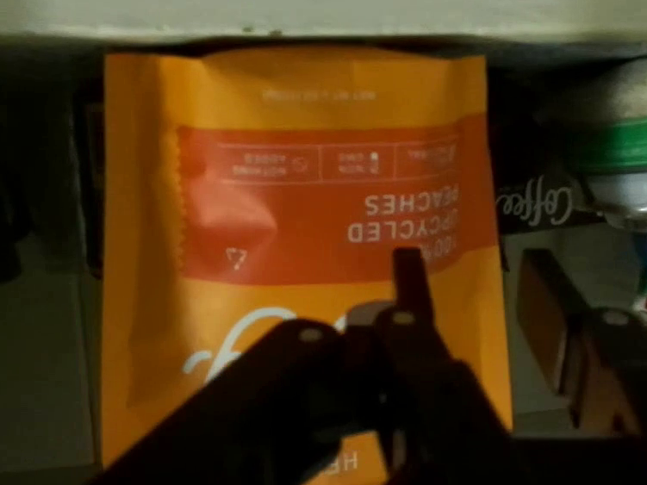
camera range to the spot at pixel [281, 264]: 7.1 inches
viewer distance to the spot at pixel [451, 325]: 7.6 inches
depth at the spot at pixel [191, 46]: 6.9 inches
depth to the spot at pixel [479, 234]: 7.7 inches
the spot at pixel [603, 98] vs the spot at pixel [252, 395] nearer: the spot at pixel [252, 395]
